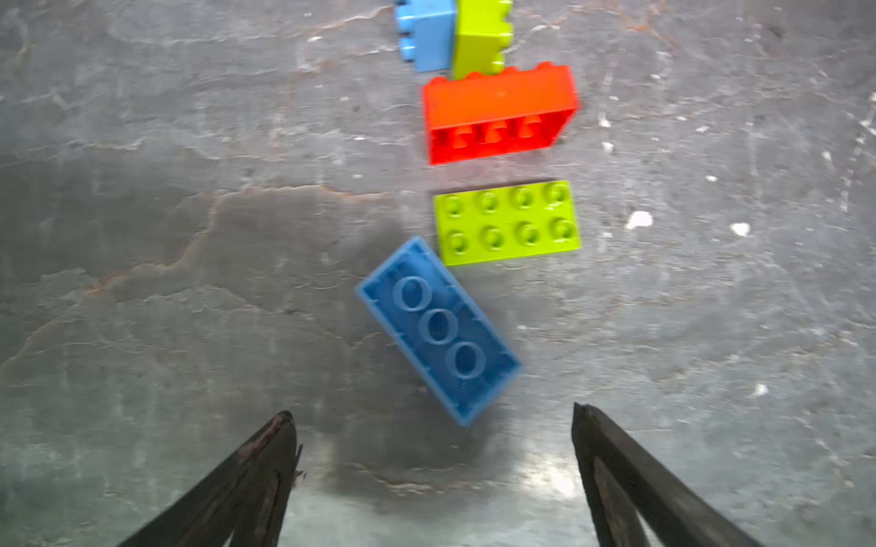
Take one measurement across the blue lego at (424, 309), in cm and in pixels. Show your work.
Real span ≈ 6.5 cm
Edges: (386, 260), (494, 398)
Apparent span = √((494 - 386)² + (398 - 260)²) = 175 px
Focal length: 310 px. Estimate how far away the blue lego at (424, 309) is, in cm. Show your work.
Depth = focal length × real span / apparent span = 310 × 6.5 / 175 = 11.5 cm
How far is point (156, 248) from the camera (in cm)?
14.4
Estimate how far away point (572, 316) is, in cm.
14.5
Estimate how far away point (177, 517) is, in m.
0.062
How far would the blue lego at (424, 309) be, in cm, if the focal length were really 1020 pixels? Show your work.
Depth = focal length × real span / apparent span = 1020 × 6.5 / 175 = 37.9 cm
